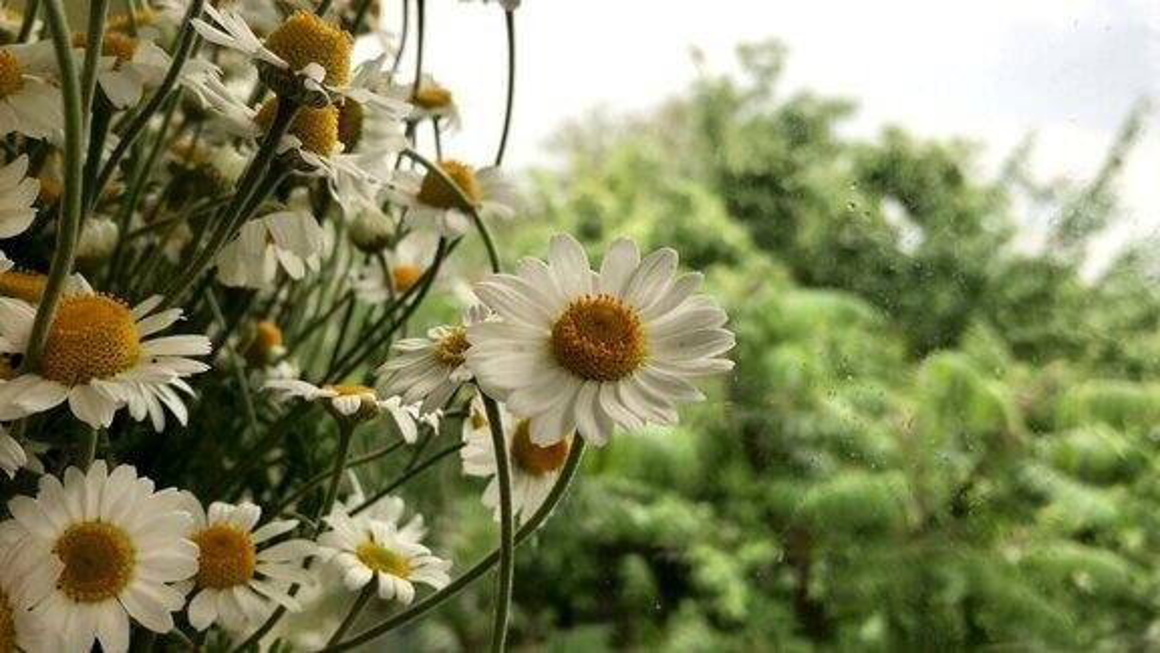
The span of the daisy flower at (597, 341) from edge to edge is 3.7 cm.
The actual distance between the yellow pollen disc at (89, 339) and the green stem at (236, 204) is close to 2.9 cm.
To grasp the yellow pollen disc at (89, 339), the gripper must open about 1.3 cm.
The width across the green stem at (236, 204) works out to 0.2 cm.
